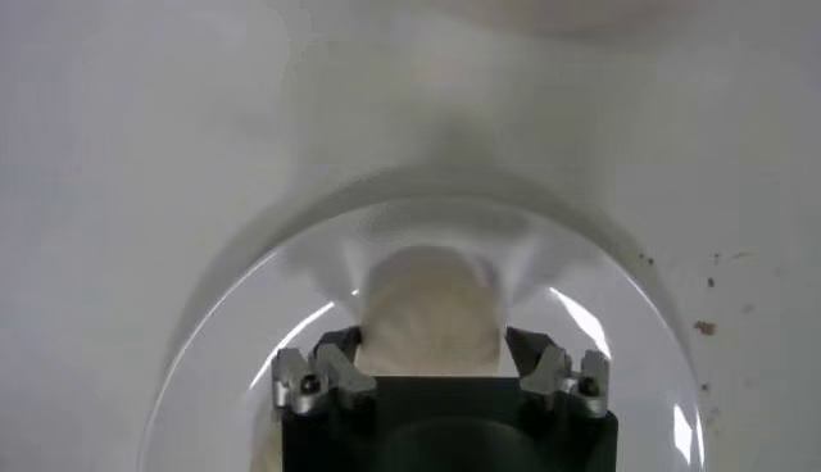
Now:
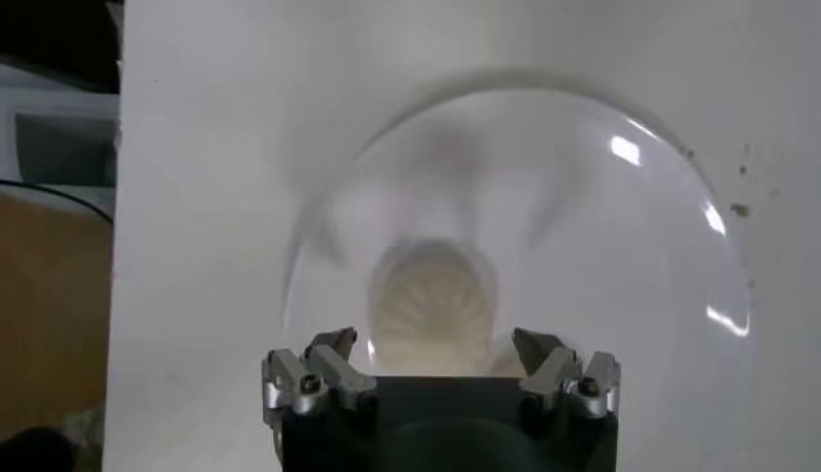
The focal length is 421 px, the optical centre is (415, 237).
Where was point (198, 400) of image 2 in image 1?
out of view
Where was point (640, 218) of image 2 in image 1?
[587, 340]
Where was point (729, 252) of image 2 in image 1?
[686, 385]
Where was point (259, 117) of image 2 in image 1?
[139, 210]
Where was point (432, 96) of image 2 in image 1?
[348, 191]
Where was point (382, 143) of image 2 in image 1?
[275, 256]
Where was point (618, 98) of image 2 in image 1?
[570, 197]
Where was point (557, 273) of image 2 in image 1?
hidden
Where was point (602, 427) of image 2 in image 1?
on the gripper
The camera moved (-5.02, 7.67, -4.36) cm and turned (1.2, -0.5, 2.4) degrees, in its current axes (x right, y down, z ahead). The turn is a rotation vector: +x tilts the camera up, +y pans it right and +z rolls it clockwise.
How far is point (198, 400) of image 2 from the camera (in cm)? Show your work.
Match in image 1: out of view, so can't triangulate
Estimated depth: about 28.0 cm
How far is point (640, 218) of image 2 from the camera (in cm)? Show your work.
Match in image 1: (587, 340)
Lens distortion: small
Without the rotation = (587, 340) rotated by (-1.2, 0.5, -2.4) degrees = (597, 342)
Disparity in y = 342 - 218 = 124 px
Pixels from centre = 342 - 237 = 105 px
Depth = (focal length * move down - pixels from centre * move ahead) / disparity = (421 * 7.67 - 105 * (-4.36)) / 124 = (3229.07 - (-457.8)) / 124 = 3686.87 / 124 = 29.7 cm
